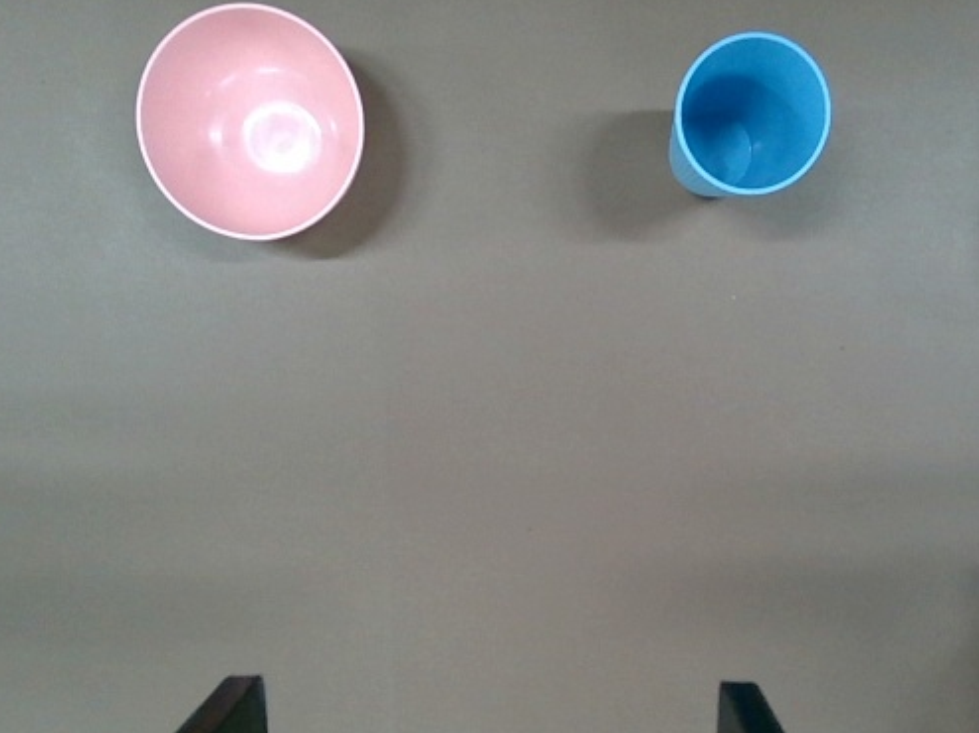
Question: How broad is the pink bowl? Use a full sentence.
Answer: Side to side, the width of the pink bowl is about 131 millimetres.

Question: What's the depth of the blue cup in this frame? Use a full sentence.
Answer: The camera is separated from the blue cup by 460 millimetres.

